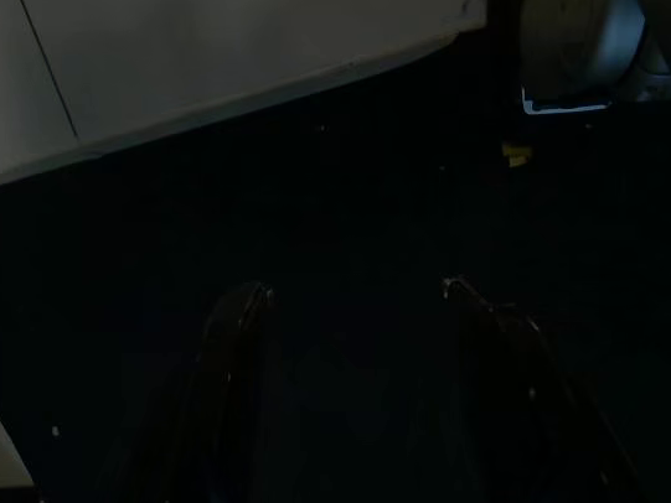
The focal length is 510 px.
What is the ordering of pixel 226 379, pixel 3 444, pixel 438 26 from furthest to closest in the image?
pixel 3 444
pixel 438 26
pixel 226 379

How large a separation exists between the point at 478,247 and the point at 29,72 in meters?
0.55

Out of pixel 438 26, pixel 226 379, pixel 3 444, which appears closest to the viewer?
pixel 226 379

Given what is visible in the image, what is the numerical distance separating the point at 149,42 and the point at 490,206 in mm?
414

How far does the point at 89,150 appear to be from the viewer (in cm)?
58.5

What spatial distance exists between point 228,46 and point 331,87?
11.9cm

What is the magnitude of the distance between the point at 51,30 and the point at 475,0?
0.46 m

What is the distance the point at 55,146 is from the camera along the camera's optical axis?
589 millimetres

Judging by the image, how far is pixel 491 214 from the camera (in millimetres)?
557

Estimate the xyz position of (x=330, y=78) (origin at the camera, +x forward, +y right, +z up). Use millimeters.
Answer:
(527, -5, 183)

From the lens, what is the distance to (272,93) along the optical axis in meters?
0.54

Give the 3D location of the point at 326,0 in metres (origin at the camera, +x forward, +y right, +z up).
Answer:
(0.506, -0.009, 0.257)

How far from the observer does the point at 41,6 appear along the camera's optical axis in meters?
0.55

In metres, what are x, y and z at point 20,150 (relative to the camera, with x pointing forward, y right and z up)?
(0.596, -0.381, 0.122)

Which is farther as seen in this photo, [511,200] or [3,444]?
[3,444]

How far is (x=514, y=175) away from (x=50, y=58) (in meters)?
0.54

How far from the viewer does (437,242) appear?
571 millimetres

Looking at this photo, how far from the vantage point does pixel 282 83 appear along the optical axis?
534 millimetres

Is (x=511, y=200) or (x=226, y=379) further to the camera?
(x=511, y=200)

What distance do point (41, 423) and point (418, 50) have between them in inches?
28.97

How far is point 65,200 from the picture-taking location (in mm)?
607

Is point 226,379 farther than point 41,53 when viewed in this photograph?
No

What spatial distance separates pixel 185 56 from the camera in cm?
53.9
